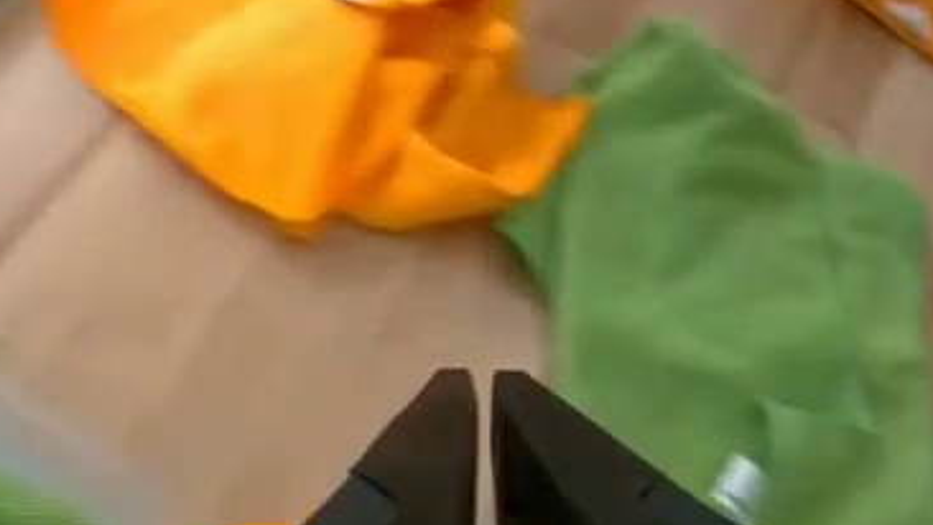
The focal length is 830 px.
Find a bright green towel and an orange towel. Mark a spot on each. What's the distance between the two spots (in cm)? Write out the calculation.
Bright green towel: at (722, 245), depth ≈ 36.3 cm
Orange towel: at (286, 21), depth ≈ 38.0 cm
Difference across the image ≈ 22.1 cm
Depth difference = 38.0 - 36.3 = 1.7 cm
Total distance = √(difference across the image² + depth difference²) = √(22.1² + 1.7²) = 22.2 cm
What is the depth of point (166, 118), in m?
0.368
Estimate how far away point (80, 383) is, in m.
0.332
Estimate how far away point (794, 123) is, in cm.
38.0
